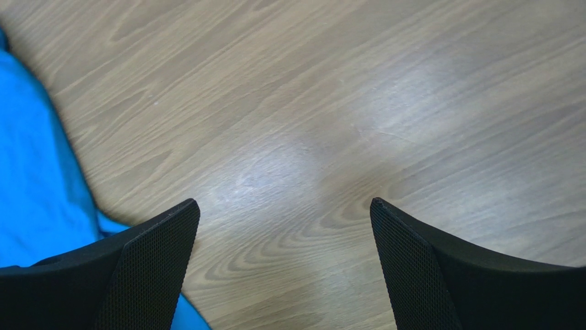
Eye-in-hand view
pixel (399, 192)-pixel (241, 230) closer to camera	pixel (399, 192)
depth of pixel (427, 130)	9.7 in
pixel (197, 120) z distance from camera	12.0 in
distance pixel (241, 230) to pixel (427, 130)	7.6 in
